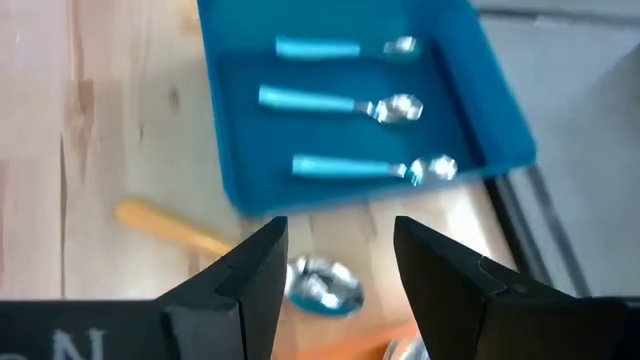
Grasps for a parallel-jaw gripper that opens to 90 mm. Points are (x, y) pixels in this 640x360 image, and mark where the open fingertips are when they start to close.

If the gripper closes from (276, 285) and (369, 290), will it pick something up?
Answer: Yes

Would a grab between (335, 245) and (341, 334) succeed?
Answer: Yes

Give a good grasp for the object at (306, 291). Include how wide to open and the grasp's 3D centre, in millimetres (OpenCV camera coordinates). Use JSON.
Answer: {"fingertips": [[323, 332], [326, 245]], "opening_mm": 64, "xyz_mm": [5, 84, 249]}

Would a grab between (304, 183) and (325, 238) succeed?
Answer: Yes

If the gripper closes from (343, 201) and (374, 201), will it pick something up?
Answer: No

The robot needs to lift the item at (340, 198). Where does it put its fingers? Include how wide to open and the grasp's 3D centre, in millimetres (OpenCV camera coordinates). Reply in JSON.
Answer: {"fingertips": [[354, 186], [363, 217]], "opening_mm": 27, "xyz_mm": [34, 21, 273]}

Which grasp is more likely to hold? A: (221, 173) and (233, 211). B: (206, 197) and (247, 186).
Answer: B

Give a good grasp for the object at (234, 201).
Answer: [[208, 196], [244, 184]]

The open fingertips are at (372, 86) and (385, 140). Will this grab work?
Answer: No

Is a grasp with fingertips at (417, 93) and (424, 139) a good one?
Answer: No

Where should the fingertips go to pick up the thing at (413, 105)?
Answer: [[390, 85], [406, 138]]

